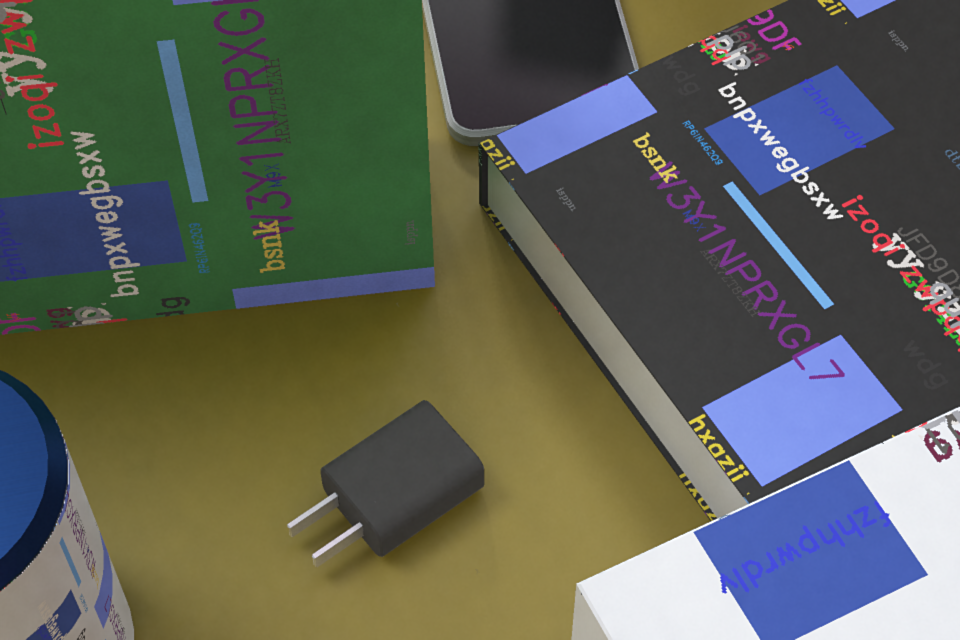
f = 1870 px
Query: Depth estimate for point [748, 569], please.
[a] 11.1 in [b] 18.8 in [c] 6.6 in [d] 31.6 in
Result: b
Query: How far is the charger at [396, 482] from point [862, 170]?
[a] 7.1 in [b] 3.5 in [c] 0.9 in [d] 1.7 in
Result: a
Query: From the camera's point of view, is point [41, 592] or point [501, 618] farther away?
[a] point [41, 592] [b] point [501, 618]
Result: b
